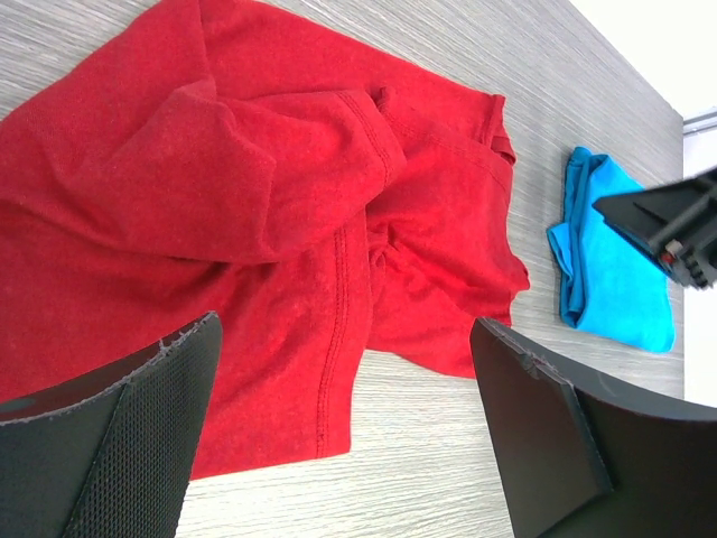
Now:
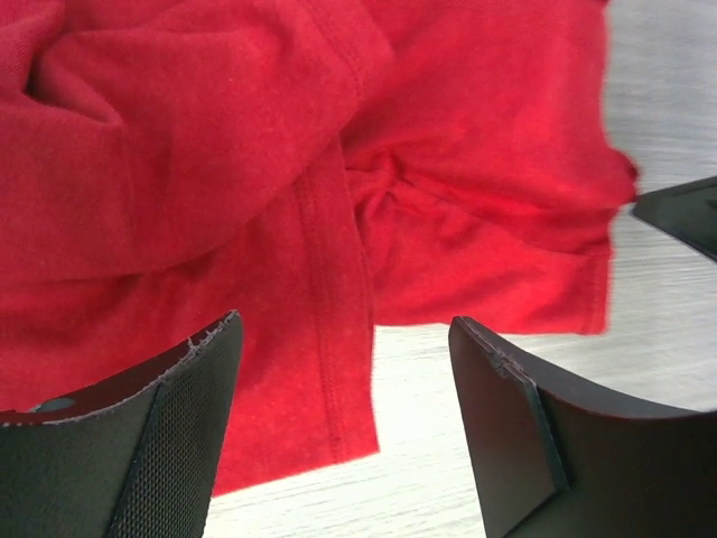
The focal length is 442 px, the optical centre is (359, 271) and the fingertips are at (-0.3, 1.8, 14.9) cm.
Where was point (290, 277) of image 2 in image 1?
[322, 293]
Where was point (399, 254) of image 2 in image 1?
[384, 296]
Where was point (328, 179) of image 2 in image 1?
[355, 232]
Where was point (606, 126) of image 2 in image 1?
[508, 240]
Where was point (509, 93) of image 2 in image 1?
[462, 203]
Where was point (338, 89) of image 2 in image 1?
[377, 174]
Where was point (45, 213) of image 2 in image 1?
[214, 204]
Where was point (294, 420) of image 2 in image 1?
[291, 415]
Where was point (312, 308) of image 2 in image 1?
[333, 319]
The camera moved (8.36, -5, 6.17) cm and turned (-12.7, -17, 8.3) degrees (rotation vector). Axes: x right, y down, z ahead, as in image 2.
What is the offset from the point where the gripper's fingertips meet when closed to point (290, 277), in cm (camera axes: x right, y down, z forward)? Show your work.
In image 1: (322, 293)
Lens distortion: small
Corrected for the turn = (322, 293) rotated by (12.7, 17, -8.3) degrees = (452, 189)
Disparity in x = 452 - 290 = 162 px
Pixels from centre = 452 - 359 = 93 px
Depth = (focal length * move right - pixels from centre * move ahead) / disparity = (442 * 8.36 - 93 * 6.17) / 162 = (3695.12 - 573.81) / 162 = 3121.31 / 162 = 19.3 cm
Right of the camera = (x - centre x) * depth / focal length = (290 - 359) * 19.3 / 442 = -3.0 cm
Down from the camera = (y - centre y) * depth / focal length = (277 - 271) * 19.3 / 442 = 0.3 cm
Offset = (right, down, depth) - fingertips = (-3.0, 0.3, 19.3) - (-0.3, 1.8, 14.9) = (-2.7, -1.5, 4.4) cm
Between the fingers? no
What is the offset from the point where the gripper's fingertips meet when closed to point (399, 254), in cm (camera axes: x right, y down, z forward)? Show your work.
In image 1: (384, 296)
Lens distortion: small
Corrected for the turn = (384, 296) rotated by (12.7, 17, -8.3) degrees = (520, 181)
Disparity in x = 520 - 399 = 121 px
Pixels from centre = 520 - 359 = 161 px
Depth = (focal length * move right - pixels from centre * move ahead) / disparity = (442 * 8.36 - 161 * 6.17) / 121 = (3695.12 - 993.37) / 121 = 2701.75 / 121 = 22.3 cm
Right of the camera = (x - centre x) * depth / focal length = (399 - 359) * 22.3 / 442 = 2.0 cm
Down from the camera = (y - centre y) * depth / focal length = (254 - 271) * 22.3 / 442 = -0.9 cm
Offset = (right, down, depth) - fingertips = (2.0, -0.9, 22.3) - (-0.3, 1.8, 14.9) = (2.3, -2.7, 7.4) cm
Between the fingers? no
